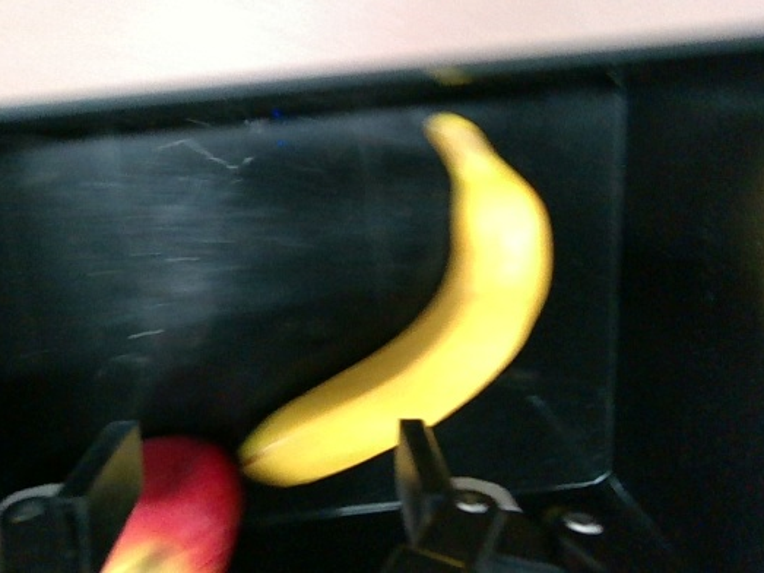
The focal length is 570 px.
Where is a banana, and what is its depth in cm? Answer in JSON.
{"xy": [447, 325], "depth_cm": 25.2}
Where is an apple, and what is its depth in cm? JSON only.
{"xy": [177, 516], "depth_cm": 24.0}
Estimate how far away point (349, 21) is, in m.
0.242
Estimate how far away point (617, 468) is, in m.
0.291
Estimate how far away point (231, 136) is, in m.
0.249
